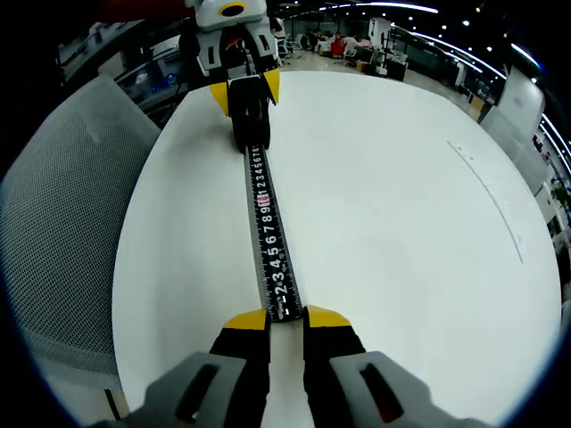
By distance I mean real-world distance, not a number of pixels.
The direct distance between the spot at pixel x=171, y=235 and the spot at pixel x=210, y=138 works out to 16.6 centimetres.
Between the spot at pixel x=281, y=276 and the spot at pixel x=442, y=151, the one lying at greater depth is the spot at pixel x=442, y=151.
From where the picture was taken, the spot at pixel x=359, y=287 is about 13.6 centimetres away.
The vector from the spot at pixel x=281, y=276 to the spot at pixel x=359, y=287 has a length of 6.3 centimetres.
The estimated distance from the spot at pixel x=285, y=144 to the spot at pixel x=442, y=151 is 29.7 centimetres.
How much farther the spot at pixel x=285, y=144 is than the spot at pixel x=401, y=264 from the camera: 8.9 centimetres.
